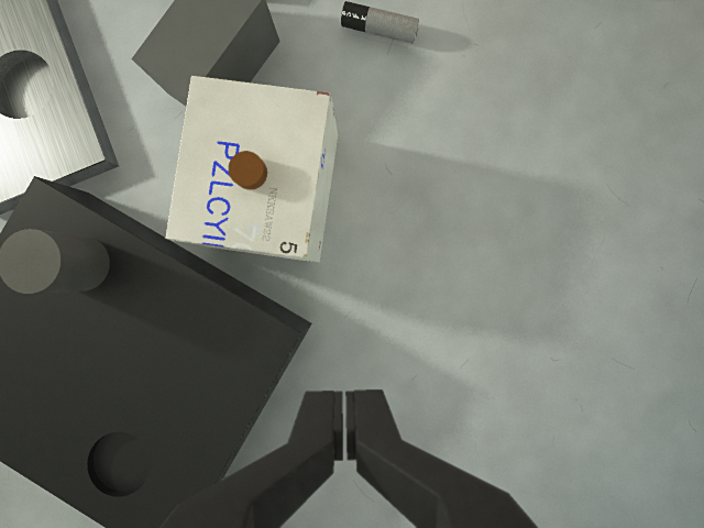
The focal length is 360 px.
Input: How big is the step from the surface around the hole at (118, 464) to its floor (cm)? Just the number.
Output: 0.5
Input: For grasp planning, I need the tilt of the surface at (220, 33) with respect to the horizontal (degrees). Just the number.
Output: 0
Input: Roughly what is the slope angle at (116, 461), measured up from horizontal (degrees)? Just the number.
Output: 0
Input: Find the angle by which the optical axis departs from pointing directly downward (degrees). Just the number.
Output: 3
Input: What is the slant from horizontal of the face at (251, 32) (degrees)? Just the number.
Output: 90
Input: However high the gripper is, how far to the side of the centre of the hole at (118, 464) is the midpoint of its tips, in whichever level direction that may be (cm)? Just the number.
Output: 14.4
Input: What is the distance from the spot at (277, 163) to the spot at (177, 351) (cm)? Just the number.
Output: 11.7
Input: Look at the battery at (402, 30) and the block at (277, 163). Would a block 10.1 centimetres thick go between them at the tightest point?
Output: No.
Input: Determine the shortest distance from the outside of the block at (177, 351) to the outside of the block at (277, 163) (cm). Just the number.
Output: 1.0
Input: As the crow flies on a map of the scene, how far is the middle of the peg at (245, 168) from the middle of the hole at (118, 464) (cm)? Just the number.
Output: 17.5
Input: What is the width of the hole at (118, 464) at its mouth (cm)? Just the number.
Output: 3.5
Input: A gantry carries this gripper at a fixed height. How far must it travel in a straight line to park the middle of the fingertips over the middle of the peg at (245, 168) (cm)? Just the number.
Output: 10.7
